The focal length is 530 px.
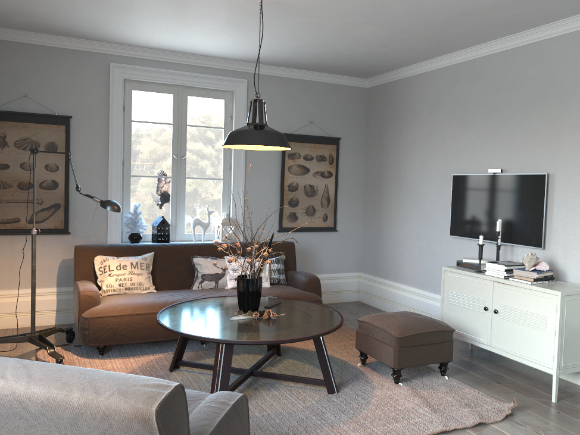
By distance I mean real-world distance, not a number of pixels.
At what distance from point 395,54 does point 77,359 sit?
395 centimetres

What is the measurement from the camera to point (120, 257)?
15.4 ft

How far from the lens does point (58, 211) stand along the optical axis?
16.6ft

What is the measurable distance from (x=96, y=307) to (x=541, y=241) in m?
3.56

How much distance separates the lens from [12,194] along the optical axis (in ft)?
16.0

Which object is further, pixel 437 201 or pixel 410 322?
pixel 437 201

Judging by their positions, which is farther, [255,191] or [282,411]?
[255,191]

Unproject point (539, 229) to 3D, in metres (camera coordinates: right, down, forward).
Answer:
(2.00, 0.10, 4.22)

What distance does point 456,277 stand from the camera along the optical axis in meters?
4.40

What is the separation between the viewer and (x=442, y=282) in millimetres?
4552

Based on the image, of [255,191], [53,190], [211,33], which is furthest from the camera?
[255,191]

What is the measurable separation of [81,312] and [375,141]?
384 centimetres

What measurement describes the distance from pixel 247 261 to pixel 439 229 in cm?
249

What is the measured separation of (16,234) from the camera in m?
4.91

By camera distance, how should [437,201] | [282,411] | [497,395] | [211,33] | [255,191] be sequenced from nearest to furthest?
[282,411], [497,395], [211,33], [437,201], [255,191]

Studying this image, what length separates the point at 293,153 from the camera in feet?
19.9

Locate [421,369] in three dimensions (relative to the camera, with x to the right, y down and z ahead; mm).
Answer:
(1023, 1181, 4104)

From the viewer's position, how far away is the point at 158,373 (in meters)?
3.85

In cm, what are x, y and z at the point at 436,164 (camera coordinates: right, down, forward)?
(150, -54, 537)

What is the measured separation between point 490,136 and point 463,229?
90 cm

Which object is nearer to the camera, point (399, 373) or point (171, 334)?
point (399, 373)

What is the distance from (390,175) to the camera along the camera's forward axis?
19.9 feet

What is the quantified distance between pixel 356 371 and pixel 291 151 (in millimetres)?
2835
